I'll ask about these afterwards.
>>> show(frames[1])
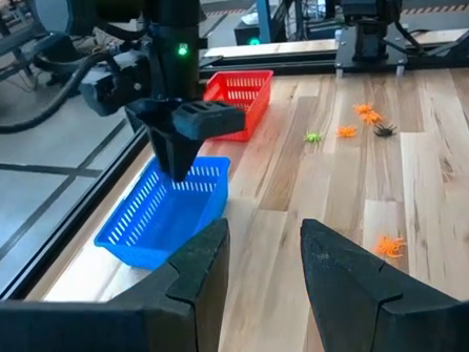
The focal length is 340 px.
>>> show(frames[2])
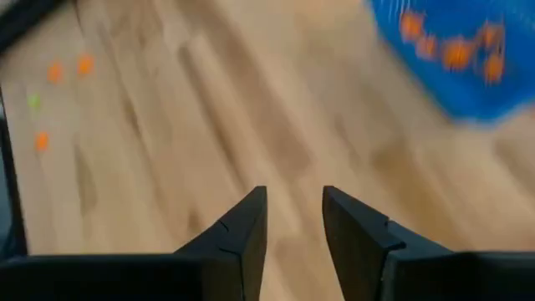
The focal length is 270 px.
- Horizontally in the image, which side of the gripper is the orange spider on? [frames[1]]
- Right
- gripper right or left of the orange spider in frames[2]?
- Left
